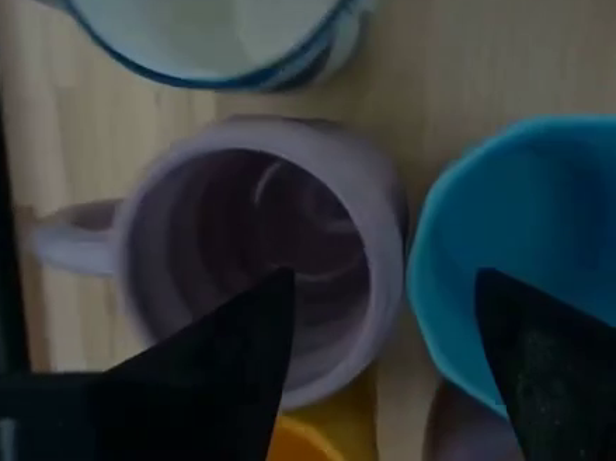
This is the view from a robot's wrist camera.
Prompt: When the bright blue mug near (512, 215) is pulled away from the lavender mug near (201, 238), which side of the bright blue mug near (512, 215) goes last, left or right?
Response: left

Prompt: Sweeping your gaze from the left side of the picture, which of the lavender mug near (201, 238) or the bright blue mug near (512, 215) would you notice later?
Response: the bright blue mug

